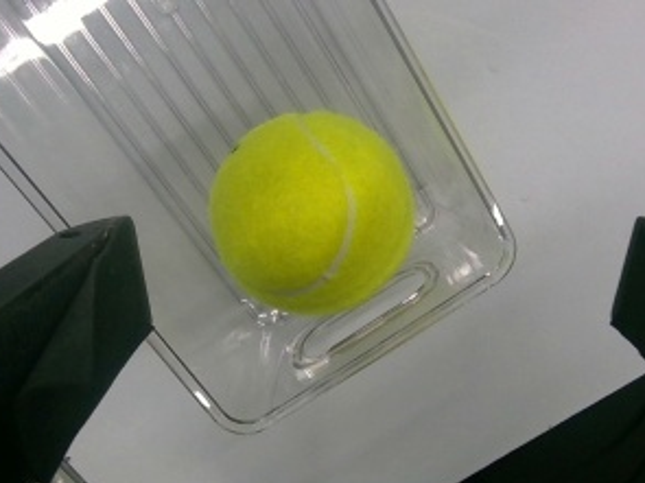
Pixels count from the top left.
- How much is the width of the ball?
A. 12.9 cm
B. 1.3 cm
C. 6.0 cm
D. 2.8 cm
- C
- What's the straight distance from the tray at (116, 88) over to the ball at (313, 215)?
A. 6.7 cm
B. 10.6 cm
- B
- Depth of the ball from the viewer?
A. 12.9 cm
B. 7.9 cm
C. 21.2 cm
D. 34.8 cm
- A
